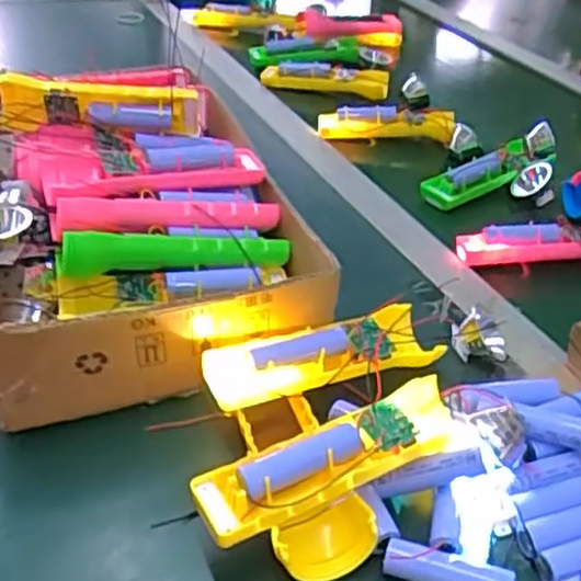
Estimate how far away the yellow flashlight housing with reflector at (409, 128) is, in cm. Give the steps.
Endpoints: (317, 118), (478, 140)
Real span ≈ 17.8 cm
Span in the image = sqrt((478 - 317)^2 + (140 - 118)^2) = 162 px
Focal length ≈ 760 px
Depth = focal length * real span / span in the image = 760 * 17.8 / 162 = 83.5 cm
